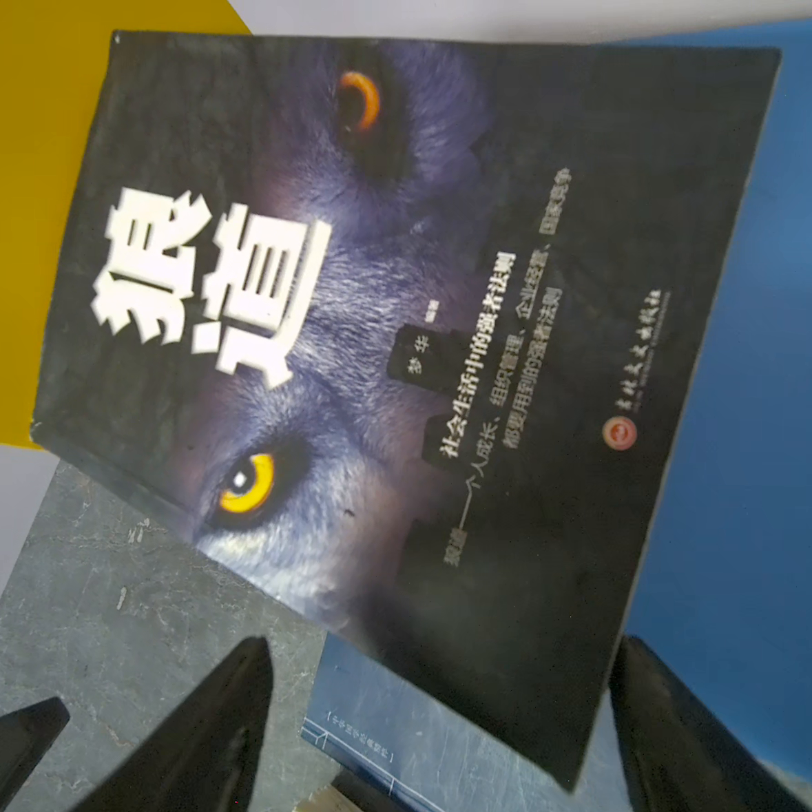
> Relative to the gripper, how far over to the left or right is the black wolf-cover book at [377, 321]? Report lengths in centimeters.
Left: 1.5 cm
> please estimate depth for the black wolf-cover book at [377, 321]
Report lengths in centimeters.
Roughly 11.2 cm
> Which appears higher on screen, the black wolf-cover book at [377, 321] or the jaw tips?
The black wolf-cover book at [377, 321]
